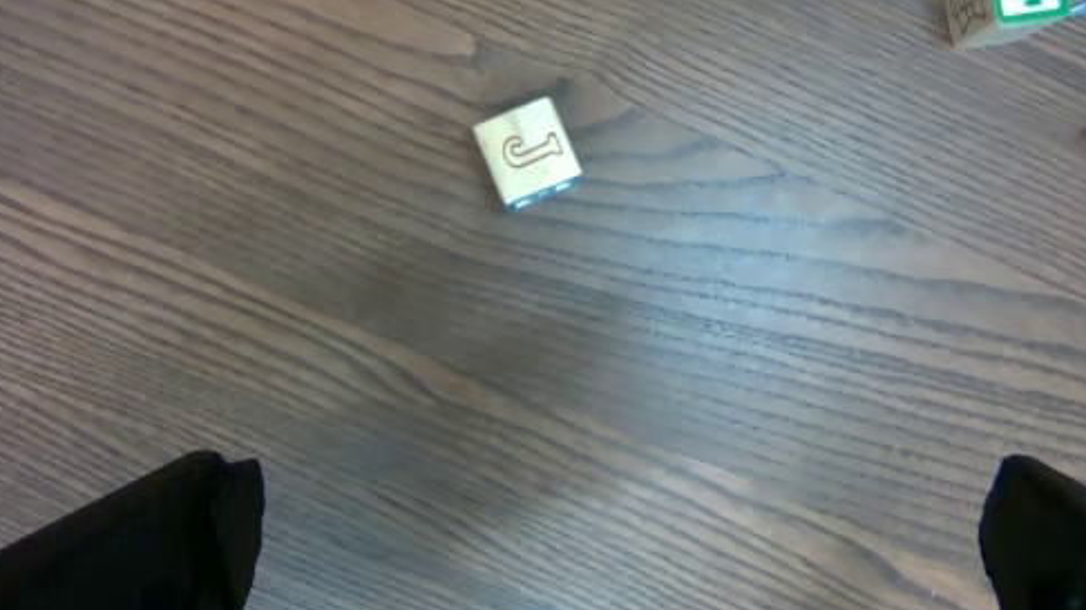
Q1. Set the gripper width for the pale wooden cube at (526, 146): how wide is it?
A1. 0.029 m.

